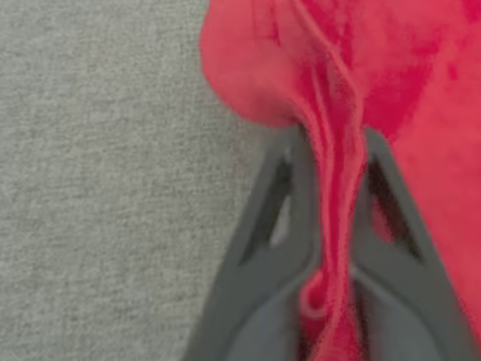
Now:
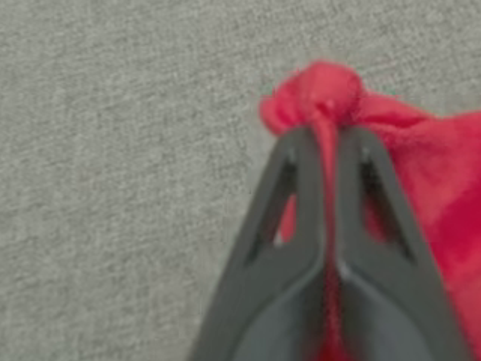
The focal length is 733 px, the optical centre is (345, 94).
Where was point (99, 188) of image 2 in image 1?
[176, 93]
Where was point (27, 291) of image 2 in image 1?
[116, 152]
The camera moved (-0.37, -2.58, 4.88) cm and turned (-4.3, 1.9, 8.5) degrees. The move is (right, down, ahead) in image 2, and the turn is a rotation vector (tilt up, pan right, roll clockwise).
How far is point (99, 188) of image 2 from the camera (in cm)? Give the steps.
In image 1: (176, 93)
Lens distortion: small
Corrected for the turn = (176, 93) rotated by (4.3, -1.9, -8.5) degrees = (148, 65)
Shift in y = 65 - 188 = -123 px
Pixels from centre = 65 - 94 = -29 px
Depth = (focal length * move down - pixels from centre * move ahead) / shift = (733 * (-2.58) - (-29) * 4.88) / (-123) = (-1891.14 - (-141.52)) / (-123) = -1749.62 / (-123) = 14.2 cm
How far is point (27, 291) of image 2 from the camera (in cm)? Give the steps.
In image 1: (116, 152)
Lens distortion: small
Corrected for the turn = (116, 152) rotated by (4.3, -1.9, -8.5) degrees = (97, 133)
Shift in y = 133 - 291 = -158 px
Pixels from centre = 133 - 94 = 39 px
Depth = (focal length * move down - pixels from centre * move ahead) / shift = (733 * (-2.58) - 39 * 4.88) / (-158) = (-1891.14 - 190.32) / (-158) = -2081.46 / (-158) = 13.2 cm
